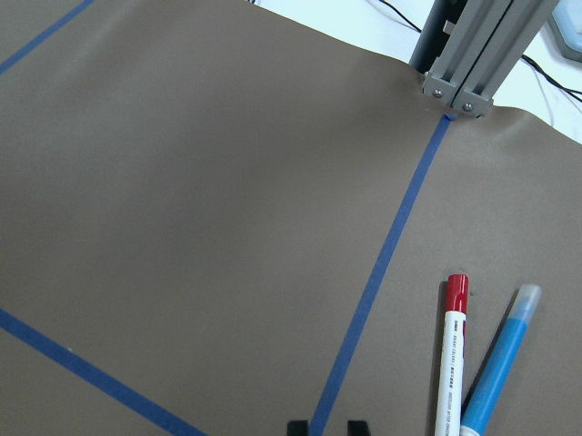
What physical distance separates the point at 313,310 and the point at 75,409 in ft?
0.564

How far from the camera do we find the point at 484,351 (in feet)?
1.037

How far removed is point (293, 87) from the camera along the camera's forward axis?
16.68 inches

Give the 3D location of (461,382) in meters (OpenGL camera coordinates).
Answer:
(0.119, -0.117, -0.294)

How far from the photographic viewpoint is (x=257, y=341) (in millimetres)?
302

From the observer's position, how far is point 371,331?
1.029 feet

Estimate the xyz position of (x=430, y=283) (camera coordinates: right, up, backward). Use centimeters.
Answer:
(11.2, -5.4, -33.7)

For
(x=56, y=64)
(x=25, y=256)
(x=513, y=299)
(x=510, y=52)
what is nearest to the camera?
(x=25, y=256)

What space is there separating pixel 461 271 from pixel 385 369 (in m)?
0.107

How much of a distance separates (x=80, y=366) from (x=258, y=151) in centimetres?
22.0

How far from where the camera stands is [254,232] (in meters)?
0.343

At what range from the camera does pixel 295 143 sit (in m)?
0.390

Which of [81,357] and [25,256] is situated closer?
[81,357]

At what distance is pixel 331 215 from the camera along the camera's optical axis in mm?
357

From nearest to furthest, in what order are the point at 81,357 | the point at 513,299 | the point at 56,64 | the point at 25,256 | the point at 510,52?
the point at 81,357, the point at 25,256, the point at 513,299, the point at 510,52, the point at 56,64

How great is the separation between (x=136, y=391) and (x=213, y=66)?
0.308 m

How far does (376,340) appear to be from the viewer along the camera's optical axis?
31.1 cm

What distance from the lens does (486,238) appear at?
36.2cm

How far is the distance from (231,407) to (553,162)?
0.372m

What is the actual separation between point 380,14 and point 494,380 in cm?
56.5

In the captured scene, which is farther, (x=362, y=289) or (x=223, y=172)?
(x=223, y=172)

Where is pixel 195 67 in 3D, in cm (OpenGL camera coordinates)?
(-9.6, 15.1, -42.4)
